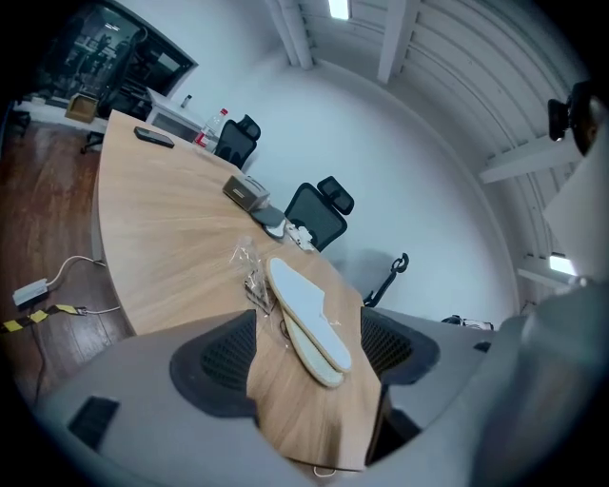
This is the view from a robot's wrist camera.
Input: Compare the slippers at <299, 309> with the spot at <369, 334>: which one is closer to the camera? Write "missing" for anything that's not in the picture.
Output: That would be the spot at <369, 334>.
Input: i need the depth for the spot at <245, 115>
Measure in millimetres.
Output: 1112 mm from the camera.
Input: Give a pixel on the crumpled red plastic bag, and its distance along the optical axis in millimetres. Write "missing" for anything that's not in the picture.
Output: missing
